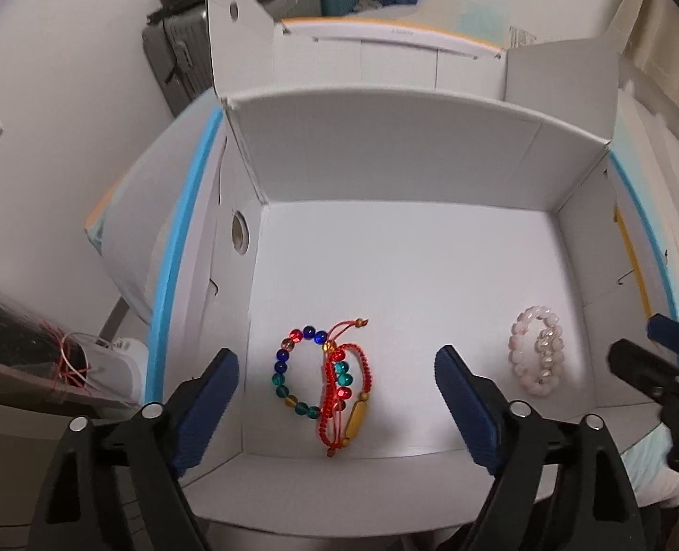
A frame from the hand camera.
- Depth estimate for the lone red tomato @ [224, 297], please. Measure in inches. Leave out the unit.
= no lone red tomato in this image
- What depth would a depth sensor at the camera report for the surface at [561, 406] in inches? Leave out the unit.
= 7.4
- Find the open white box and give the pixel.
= [386, 148]
